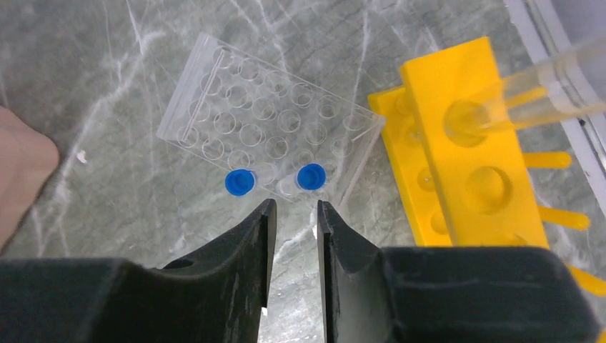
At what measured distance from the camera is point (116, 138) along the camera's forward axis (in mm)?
241

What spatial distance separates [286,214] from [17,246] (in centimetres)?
22.2

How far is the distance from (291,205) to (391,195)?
0.075m

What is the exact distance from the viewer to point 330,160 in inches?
9.12

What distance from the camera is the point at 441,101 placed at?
0.454 ft

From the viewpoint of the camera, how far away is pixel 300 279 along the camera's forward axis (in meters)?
0.238

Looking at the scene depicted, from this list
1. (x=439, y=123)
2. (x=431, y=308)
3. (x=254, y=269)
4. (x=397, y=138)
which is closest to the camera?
(x=431, y=308)

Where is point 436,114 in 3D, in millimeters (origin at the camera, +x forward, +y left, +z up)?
(139, -58, 25)

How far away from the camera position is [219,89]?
0.235 meters

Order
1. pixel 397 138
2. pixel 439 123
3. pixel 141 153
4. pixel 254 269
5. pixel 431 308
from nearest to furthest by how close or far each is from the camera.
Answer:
1. pixel 431 308
2. pixel 254 269
3. pixel 439 123
4. pixel 397 138
5. pixel 141 153

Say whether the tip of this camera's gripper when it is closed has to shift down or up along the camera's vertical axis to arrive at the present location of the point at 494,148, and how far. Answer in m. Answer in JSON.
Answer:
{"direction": "up", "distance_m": 0.028}

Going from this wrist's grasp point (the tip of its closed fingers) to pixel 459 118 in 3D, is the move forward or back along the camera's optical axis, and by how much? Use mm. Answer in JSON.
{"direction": "back", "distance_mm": 19}

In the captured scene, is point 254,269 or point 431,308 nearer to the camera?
point 431,308

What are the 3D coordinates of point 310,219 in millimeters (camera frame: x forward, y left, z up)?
(235, -1, -37)

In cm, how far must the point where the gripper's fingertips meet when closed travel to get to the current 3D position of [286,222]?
9.0

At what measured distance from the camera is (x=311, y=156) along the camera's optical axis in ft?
0.762

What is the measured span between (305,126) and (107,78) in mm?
160

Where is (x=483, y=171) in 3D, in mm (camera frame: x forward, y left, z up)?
(141, -80, -1)

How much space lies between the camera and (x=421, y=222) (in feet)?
0.714

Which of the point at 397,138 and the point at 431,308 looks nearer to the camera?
the point at 431,308

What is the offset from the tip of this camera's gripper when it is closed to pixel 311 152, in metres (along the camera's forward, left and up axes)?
(0.083, -0.008, 0.032)

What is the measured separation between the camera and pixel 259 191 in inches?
9.31

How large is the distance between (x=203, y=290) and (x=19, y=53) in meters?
0.306

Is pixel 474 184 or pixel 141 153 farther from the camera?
pixel 141 153

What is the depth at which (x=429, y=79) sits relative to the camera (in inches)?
5.44

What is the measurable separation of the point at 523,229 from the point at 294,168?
0.146 metres

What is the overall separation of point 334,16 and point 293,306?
0.221 meters
